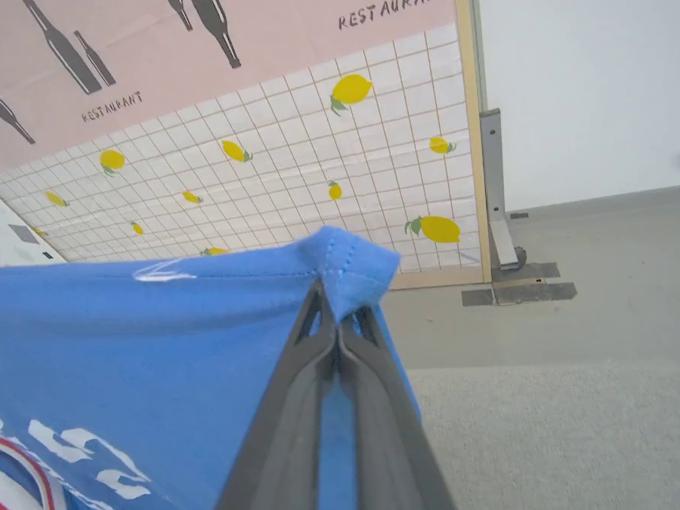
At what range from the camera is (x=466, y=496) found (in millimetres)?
349

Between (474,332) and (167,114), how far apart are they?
828mm

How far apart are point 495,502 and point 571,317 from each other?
2.005 feet

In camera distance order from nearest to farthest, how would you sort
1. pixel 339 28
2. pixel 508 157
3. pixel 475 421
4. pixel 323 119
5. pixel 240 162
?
pixel 475 421, pixel 339 28, pixel 323 119, pixel 240 162, pixel 508 157

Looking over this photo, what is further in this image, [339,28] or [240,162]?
[240,162]

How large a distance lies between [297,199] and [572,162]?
2.117ft

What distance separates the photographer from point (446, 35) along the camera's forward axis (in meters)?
0.576

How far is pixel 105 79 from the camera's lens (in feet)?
2.316

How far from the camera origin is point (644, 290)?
31.81 inches

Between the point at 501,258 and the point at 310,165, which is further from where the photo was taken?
the point at 501,258

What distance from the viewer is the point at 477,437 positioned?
38.8 cm

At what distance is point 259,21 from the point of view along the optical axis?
1.962 feet

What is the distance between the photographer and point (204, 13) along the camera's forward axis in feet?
1.970

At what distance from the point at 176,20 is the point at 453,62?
47.2 centimetres

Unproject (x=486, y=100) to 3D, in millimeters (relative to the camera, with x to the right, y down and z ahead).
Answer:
(312, -330, 802)

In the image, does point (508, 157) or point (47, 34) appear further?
point (508, 157)

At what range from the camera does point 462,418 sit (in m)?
0.406

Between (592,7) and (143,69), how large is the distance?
32.85 inches

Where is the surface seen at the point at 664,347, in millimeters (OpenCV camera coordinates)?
(619, 176, 719)

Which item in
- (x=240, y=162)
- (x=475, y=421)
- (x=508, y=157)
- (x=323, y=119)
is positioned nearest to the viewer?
(x=475, y=421)

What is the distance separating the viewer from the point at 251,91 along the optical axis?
2.252ft

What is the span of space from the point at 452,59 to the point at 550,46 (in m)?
0.271

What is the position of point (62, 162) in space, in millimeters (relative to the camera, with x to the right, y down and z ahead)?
(-688, -231, 877)
